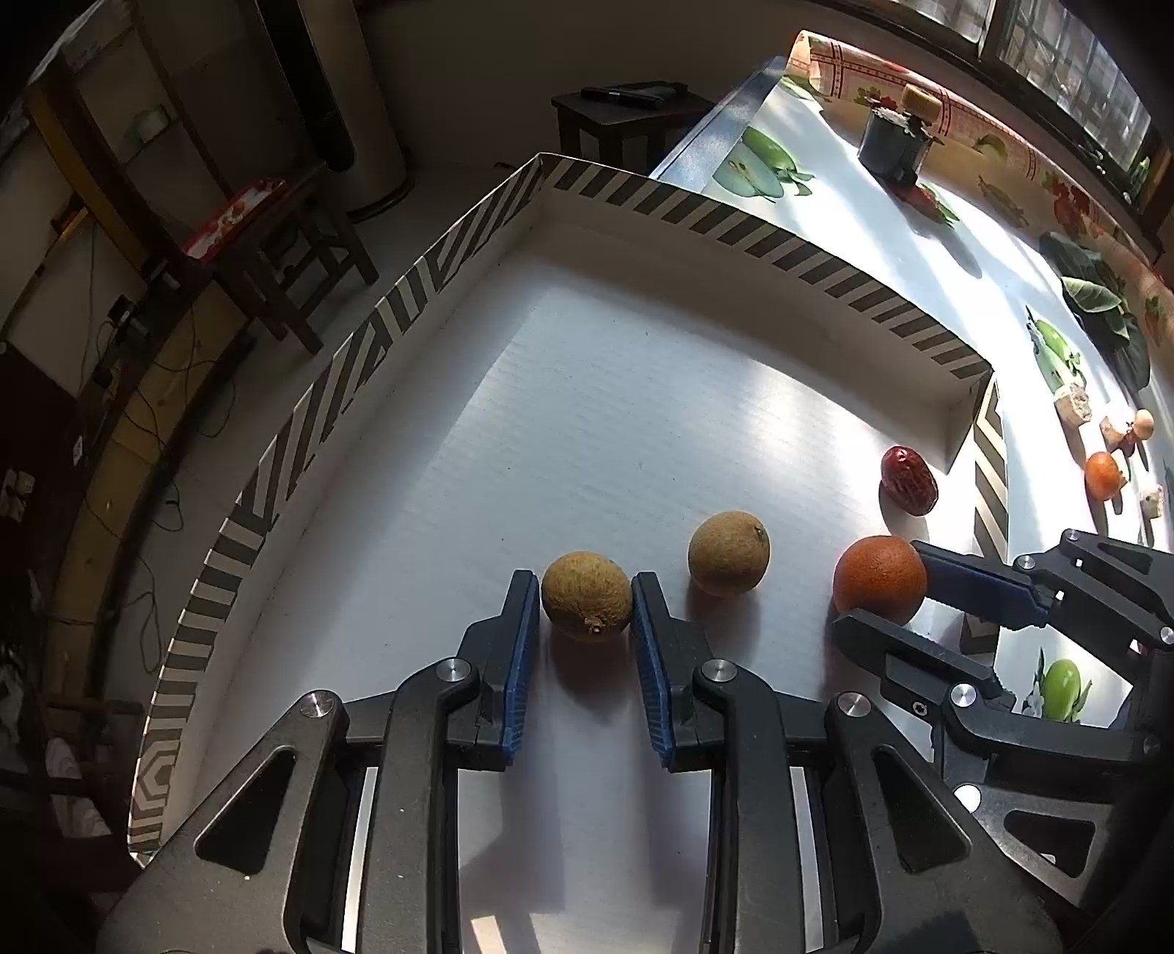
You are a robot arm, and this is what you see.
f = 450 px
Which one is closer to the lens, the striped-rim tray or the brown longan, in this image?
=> The brown longan is in front.
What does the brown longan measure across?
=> About 2.3 cm, judging by the image.
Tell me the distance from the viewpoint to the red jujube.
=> Maybe 12.7 cm.
